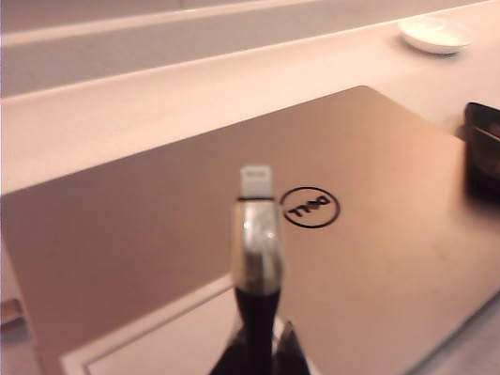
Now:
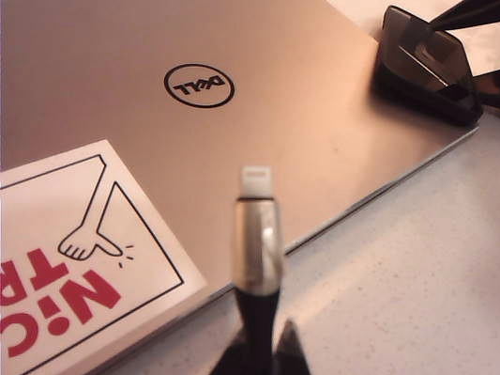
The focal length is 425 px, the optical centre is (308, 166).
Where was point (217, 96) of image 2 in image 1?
[325, 215]
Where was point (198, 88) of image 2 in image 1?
[308, 210]
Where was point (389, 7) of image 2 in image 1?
[468, 104]
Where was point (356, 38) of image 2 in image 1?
[440, 140]
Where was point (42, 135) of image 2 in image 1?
[191, 269]
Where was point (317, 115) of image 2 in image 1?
[418, 223]
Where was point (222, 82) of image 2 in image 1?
[328, 200]
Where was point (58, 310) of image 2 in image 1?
out of view
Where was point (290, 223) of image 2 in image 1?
[412, 339]
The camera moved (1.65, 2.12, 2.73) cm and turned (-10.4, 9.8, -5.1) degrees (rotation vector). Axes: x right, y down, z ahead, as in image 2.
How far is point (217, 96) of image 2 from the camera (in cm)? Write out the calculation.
Match in image 1: (325, 215)
Lens distortion: small
Corrected for the turn = (325, 215) rotated by (10.4, -9.8, 5.1) degrees = (251, 136)
Parallax in y = 136 - 96 = 40 px
Pixels from centre = 136 - 166 = -30 px
Depth = (focal length * move down - pixels from centre * move ahead) / parallax = (425 * 2.12 - (-30) * 2.73) / 40 = (901 - (-81.9)) / 40 = 982.9 / 40 = 24.6 cm
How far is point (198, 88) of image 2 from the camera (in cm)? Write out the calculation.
Match in image 1: (308, 210)
Lens distortion: small
Corrected for the turn = (308, 210) rotated by (10.4, -9.8, 5.1) degrees = (234, 129)
Parallax in y = 129 - 88 = 41 px
Pixels from centre = 129 - 166 = -37 px
Depth = (focal length * move down - pixels from centre * move ahead) / parallax = (425 * 2.12 - (-37) * 2.73) / 41 = (901 - (-101.01)) / 41 = 1002.01 / 41 = 24.4 cm
